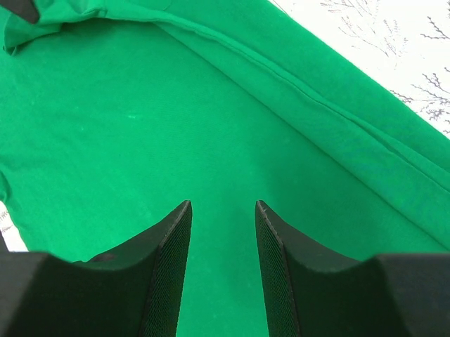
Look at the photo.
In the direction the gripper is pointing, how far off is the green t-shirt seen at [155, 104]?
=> 13.7cm
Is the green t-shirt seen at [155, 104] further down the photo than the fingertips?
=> No
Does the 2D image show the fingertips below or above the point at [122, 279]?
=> Above
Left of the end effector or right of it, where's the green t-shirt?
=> Left
